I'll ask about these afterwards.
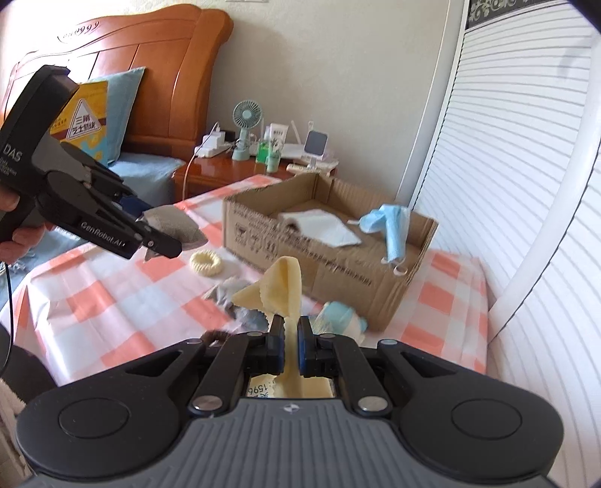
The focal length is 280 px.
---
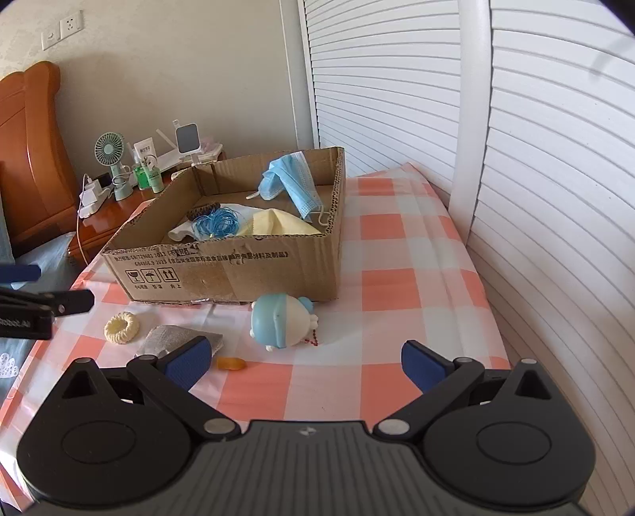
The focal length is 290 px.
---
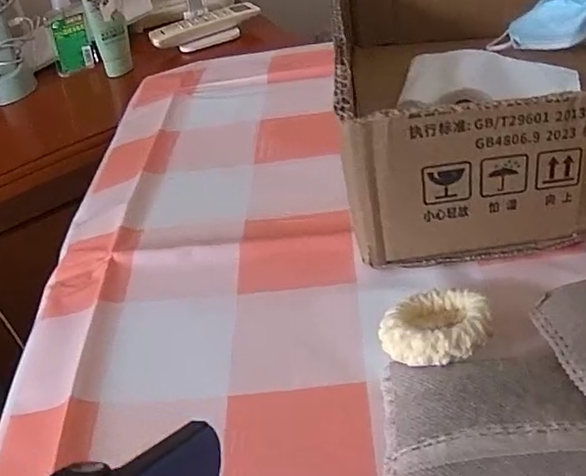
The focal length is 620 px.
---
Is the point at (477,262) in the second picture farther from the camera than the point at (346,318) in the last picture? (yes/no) yes
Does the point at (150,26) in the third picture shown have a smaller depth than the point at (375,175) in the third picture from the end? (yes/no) yes
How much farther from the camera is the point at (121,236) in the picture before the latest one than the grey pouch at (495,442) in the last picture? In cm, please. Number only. 12.0
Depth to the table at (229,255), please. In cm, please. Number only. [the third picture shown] 30.6
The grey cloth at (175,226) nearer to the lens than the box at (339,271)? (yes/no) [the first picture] yes
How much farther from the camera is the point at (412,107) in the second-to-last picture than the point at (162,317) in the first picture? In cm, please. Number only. 16.7
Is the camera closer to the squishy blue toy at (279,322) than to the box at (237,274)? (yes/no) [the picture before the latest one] yes
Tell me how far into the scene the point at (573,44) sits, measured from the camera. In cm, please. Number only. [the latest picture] 38.0
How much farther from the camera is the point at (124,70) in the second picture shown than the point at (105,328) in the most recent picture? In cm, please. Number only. 39.0
